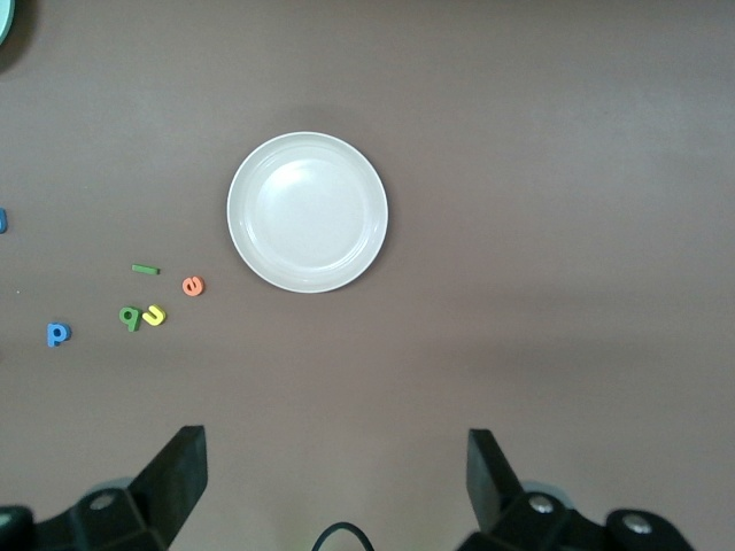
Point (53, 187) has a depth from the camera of 22 inches.
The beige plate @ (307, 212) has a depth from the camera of 22 inches.
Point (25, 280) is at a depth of 23 inches.
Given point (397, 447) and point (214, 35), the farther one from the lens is point (397, 447).
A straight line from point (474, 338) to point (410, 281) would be 5 inches long.
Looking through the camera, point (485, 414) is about 25 inches away.
